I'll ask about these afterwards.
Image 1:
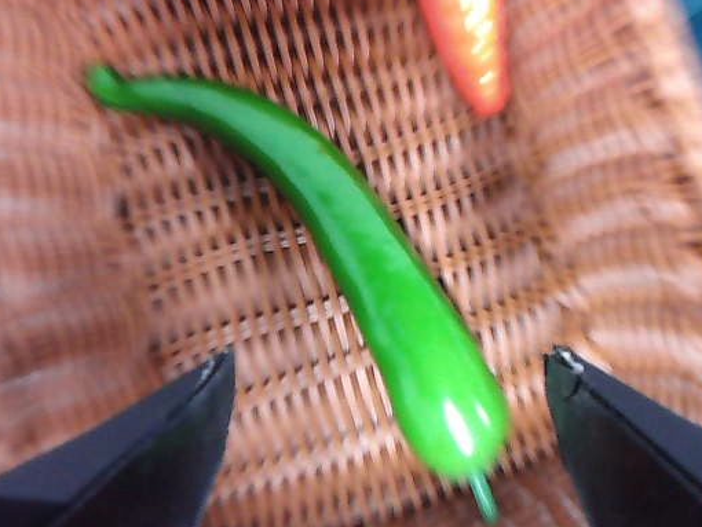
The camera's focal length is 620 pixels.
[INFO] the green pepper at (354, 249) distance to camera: 0.180 metres
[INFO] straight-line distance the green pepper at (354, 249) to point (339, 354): 0.044 metres
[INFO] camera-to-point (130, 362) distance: 0.189 metres
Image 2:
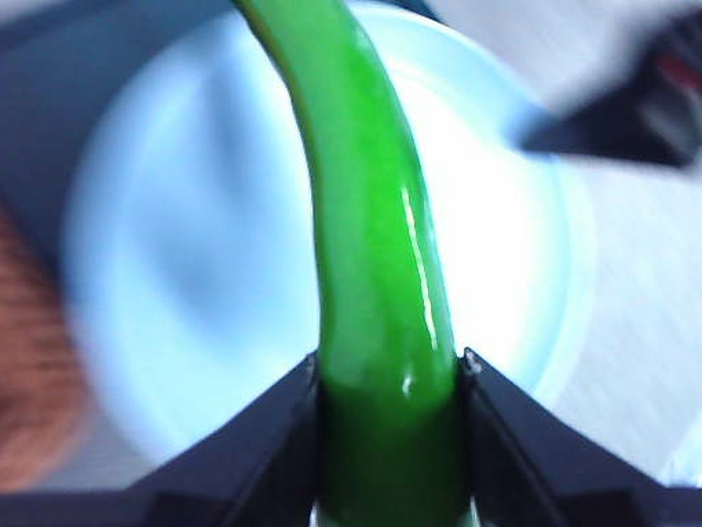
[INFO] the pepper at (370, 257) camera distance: 0.113 metres
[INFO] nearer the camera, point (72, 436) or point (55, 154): point (72, 436)
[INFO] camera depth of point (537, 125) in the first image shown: 0.202 metres
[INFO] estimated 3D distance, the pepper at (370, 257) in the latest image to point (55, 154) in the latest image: 0.262 metres
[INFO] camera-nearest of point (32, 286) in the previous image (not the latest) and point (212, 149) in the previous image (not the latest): point (32, 286) in the previous image (not the latest)
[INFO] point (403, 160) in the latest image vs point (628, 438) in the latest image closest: point (403, 160) in the latest image
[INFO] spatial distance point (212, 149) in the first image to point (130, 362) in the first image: 0.073 metres
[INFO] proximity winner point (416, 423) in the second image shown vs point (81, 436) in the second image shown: point (416, 423) in the second image shown
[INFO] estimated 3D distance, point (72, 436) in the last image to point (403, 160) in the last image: 0.188 metres
